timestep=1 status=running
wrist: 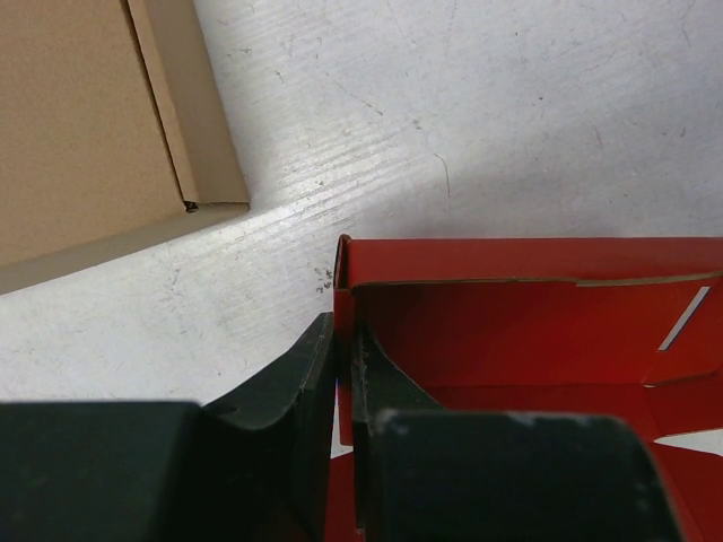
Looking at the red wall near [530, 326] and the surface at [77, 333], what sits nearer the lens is the red wall near [530, 326].
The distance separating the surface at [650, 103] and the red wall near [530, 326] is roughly 0.112 m.
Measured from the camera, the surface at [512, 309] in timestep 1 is 0.170 m away.
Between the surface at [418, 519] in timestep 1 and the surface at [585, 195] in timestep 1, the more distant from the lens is the surface at [585, 195] in timestep 1.
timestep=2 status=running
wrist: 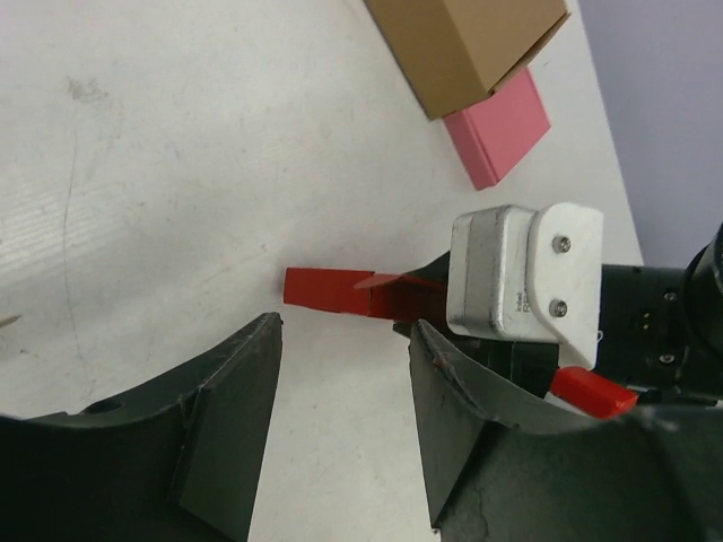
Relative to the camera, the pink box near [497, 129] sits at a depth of 0.427 m.
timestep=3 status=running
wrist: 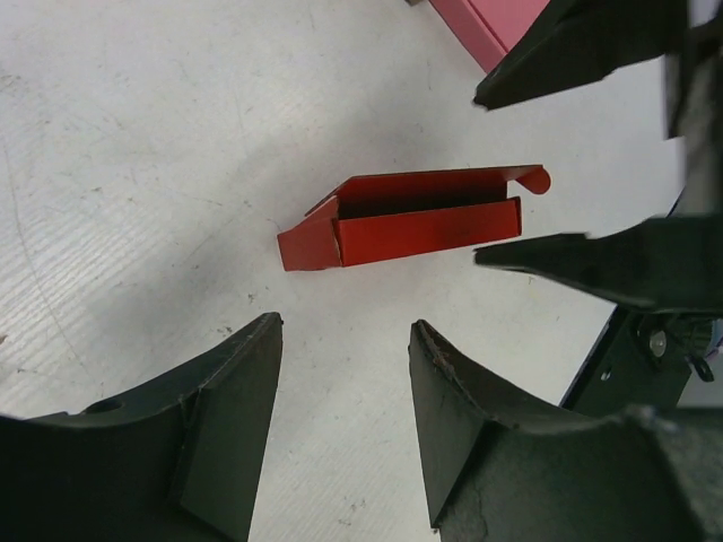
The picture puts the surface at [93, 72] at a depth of 0.237 m.
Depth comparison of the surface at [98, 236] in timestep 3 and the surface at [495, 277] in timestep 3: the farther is the surface at [495, 277] in timestep 3.
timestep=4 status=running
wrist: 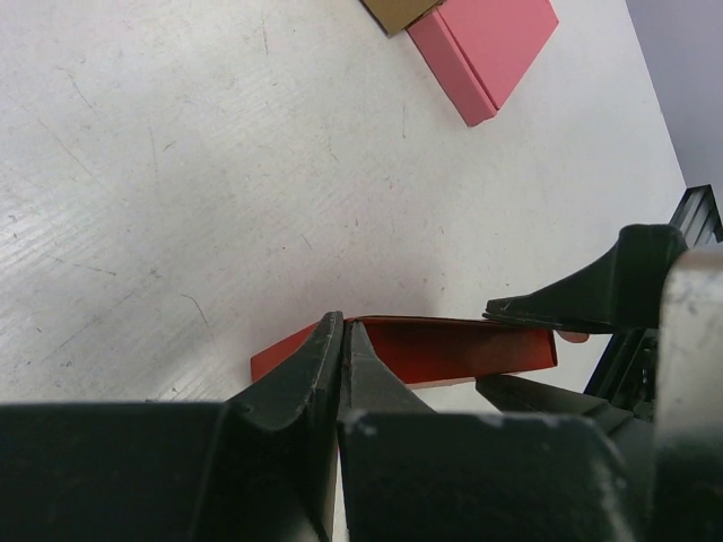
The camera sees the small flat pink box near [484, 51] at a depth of 0.299 m.
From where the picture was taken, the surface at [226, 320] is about 0.217 m away.
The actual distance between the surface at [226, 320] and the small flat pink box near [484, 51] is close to 0.244 m.
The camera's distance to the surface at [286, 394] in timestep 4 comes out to 0.082 m.
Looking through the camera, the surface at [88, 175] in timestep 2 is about 0.245 m away.
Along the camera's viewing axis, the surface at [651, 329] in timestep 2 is 0.197 m out.
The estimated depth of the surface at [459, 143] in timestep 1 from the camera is 0.195 m.
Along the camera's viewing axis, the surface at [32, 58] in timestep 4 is 0.176 m out.
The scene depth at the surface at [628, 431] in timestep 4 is 0.160 m.
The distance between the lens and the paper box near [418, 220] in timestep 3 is 0.230 m.
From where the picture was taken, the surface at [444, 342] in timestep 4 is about 0.172 m away.
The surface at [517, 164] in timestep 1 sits 0.195 m from the camera.
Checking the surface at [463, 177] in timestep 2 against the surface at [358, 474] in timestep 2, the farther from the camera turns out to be the surface at [463, 177] in timestep 2.
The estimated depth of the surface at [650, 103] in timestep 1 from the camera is 0.189 m.
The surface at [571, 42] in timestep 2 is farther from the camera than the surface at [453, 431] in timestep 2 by 0.494 m.
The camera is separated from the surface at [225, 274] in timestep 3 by 0.267 m.
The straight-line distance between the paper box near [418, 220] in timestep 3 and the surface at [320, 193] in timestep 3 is 0.092 m.
